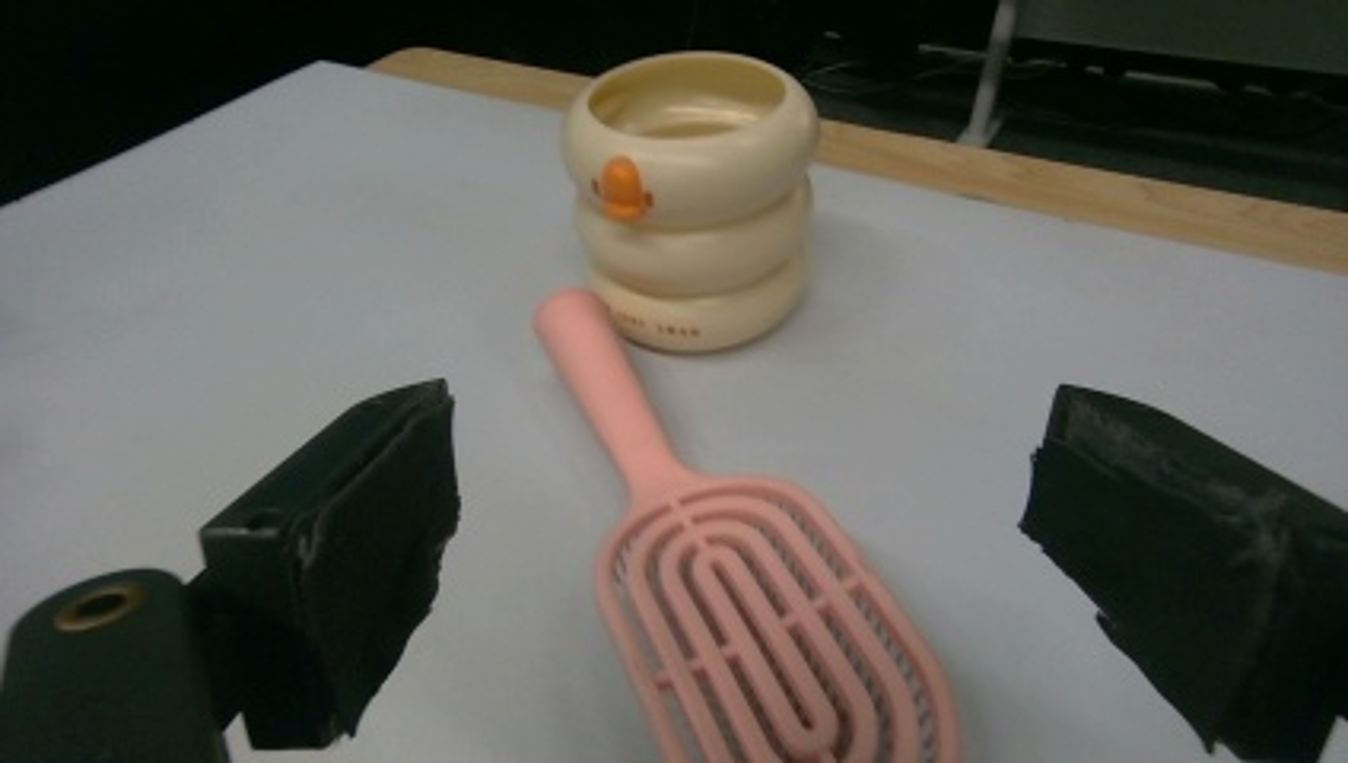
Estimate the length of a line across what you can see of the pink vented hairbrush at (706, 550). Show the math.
Physical size ≈ 7.0 cm
Opposite edges: (599, 598), (817, 501)
Apparent size = √((817 - 599)² + (598 - 501)²) = 239 px
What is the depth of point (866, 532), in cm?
24.1
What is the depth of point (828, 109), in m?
1.823
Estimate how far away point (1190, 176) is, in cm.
149.6
